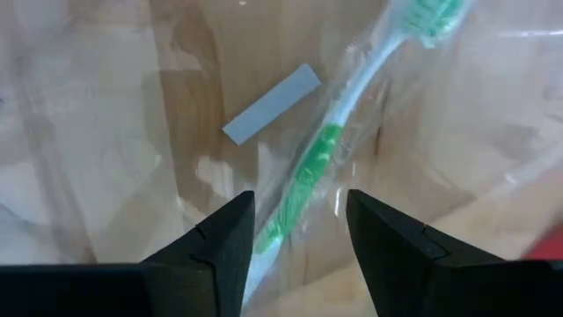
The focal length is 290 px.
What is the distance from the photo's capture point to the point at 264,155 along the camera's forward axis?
11.4cm

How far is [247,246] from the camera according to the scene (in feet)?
0.300

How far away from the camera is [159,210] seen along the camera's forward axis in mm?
122

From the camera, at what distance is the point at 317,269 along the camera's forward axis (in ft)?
0.460

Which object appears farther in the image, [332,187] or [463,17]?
[332,187]

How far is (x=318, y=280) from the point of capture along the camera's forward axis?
143 mm

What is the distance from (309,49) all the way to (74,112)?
0.291ft

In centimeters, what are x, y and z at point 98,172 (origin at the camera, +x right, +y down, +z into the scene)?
(-7.3, 0.6, 11.4)

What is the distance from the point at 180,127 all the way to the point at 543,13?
13.2 centimetres

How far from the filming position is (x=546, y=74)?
0.104 meters

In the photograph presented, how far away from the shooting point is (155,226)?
0.125 m

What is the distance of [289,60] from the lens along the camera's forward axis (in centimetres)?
10.0

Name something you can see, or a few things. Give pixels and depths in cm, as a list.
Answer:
- green-and-white toothbrush (339,132): 11.0 cm

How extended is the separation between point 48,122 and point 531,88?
0.181 meters

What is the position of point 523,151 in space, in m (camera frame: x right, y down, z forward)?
(0.100, -0.002, 0.116)

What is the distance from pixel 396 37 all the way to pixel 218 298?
96 millimetres

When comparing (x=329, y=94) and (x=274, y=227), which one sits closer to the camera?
(x=329, y=94)
